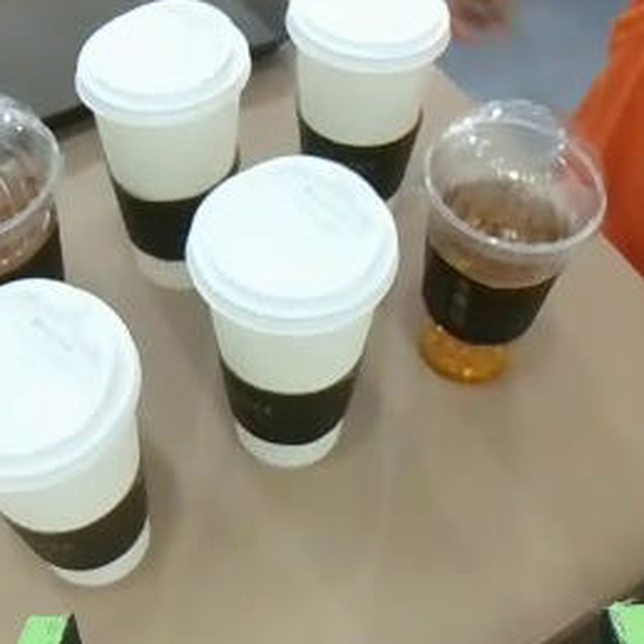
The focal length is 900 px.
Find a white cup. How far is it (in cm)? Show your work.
Pixel: (294, 242)
Endpoints: (191, 276), (367, 336)
Apparent size = √((367 - 191)² + (336 - 276)²) = 186 px
True size ≈ 8.3 cm
Distance from the camera = focal length · true size / apparent size = 900 · 8.3 / 186 = 40.2 cm
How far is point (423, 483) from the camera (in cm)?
50.2
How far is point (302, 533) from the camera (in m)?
0.480
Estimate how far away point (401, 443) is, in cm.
51.4
